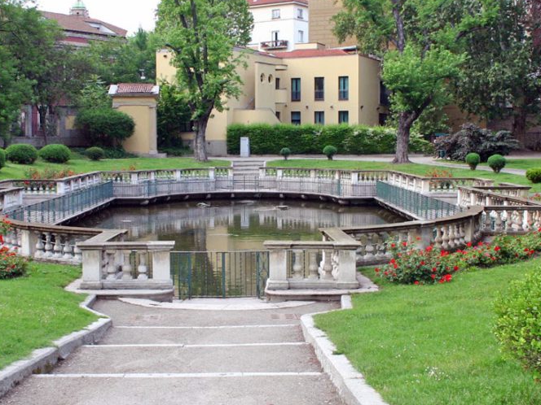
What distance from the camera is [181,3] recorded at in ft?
159

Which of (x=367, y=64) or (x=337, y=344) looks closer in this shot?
(x=337, y=344)

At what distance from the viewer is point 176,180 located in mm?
38236

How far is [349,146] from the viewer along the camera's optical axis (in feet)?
188

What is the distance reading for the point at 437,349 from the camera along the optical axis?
7.00 meters

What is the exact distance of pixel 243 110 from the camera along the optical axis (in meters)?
62.0

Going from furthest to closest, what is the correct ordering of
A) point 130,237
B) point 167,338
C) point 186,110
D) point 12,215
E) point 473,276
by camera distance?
point 186,110 > point 130,237 > point 12,215 > point 473,276 > point 167,338

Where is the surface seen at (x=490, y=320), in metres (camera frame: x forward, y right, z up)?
(7.88, 2.48, -1.33)

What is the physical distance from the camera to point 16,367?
21.9 feet

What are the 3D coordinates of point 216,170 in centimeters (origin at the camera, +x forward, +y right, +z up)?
(4051, -329, 194)

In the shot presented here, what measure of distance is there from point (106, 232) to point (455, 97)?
4915 centimetres

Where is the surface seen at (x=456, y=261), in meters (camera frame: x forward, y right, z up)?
(13.57, 3.63, -1.16)

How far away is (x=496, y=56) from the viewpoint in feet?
181

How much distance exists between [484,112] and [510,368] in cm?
5407

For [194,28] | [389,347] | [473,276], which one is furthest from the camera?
[194,28]

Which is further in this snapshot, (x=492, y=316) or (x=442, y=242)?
(x=442, y=242)

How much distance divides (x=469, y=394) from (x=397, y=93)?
41318 millimetres

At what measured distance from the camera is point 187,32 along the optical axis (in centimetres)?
4800

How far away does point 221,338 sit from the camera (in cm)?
968

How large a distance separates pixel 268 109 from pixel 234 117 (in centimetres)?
349

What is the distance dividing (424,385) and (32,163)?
3890 centimetres

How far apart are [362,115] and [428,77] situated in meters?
21.8

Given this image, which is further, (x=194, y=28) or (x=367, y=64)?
(x=367, y=64)
